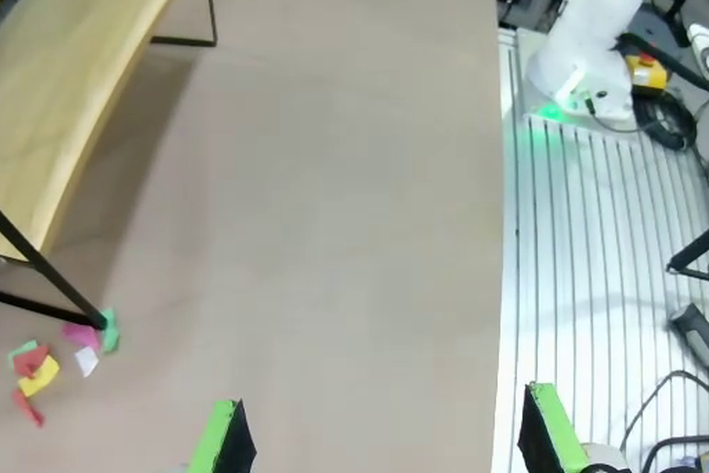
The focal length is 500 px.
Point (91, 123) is 16.2 cm above the tabletop.
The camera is 47.2 cm above the tabletop.
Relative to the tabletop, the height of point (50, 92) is 16.2 cm.
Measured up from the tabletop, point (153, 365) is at 0.0 cm.
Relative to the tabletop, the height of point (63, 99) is 16.2 cm.
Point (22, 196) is 16.1 cm above the tabletop.
